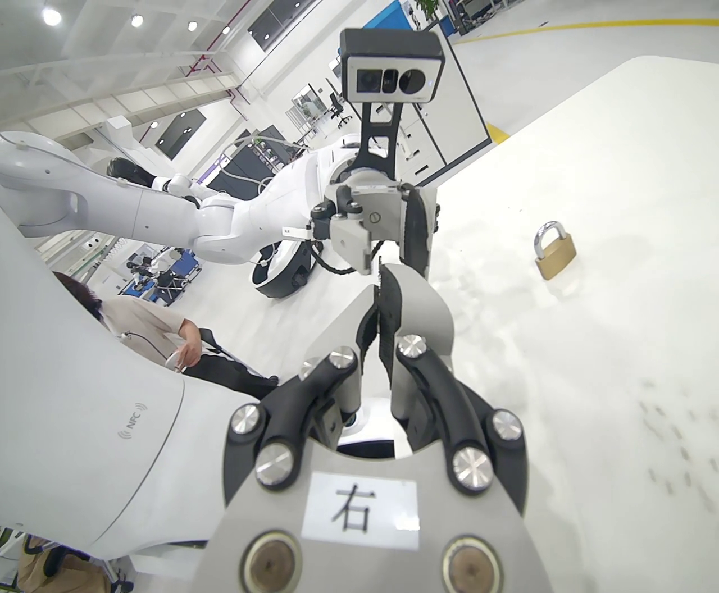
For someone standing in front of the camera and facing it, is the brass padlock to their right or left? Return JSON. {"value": "left"}
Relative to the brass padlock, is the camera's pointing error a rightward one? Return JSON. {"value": "no"}
